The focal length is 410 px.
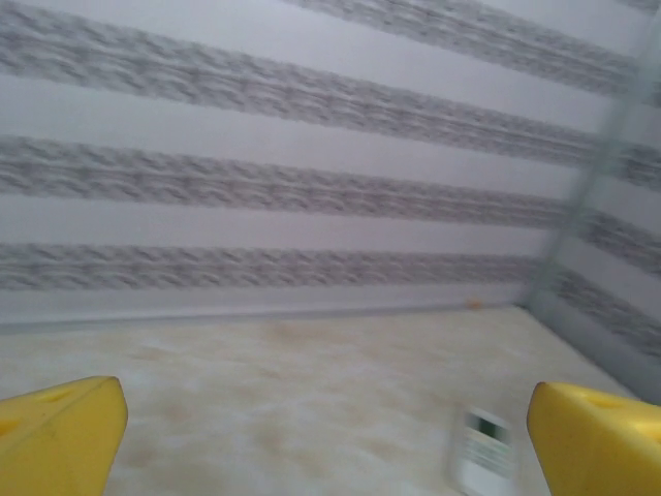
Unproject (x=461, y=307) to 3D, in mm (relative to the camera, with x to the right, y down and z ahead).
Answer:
(276, 112, 815)

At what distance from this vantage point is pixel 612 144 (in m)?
0.768

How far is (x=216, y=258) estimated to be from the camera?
61.2cm

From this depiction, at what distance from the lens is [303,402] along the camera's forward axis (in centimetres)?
49.9

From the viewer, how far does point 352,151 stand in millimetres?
612

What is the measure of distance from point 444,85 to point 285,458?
555mm

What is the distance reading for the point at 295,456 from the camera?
16.93 inches

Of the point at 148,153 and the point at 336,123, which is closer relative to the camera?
the point at 148,153

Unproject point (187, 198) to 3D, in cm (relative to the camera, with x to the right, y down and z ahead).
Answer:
(-18.6, -7.2, 55.4)

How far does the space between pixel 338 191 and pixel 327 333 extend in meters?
0.221

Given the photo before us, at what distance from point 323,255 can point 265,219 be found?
124 millimetres

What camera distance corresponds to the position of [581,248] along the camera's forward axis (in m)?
0.828

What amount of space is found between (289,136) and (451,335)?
1.413 feet

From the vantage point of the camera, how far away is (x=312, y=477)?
0.412 m

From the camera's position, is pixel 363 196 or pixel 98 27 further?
pixel 363 196

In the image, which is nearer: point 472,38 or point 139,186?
point 139,186

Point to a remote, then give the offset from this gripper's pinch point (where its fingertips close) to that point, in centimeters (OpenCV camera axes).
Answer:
[483, 452], offset (18.6, 19.9, 37.5)

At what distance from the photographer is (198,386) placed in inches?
19.11
